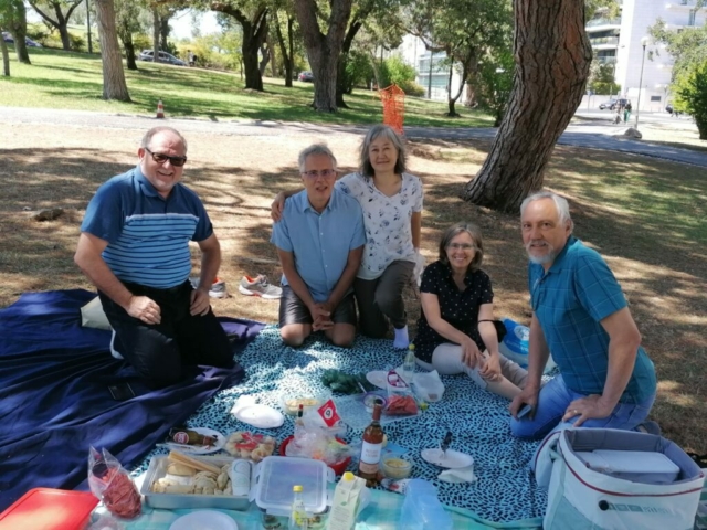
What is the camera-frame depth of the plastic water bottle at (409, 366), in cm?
379.1
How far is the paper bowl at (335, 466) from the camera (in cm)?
283.6
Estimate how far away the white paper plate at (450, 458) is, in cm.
301.8
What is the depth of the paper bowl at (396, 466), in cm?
281.1
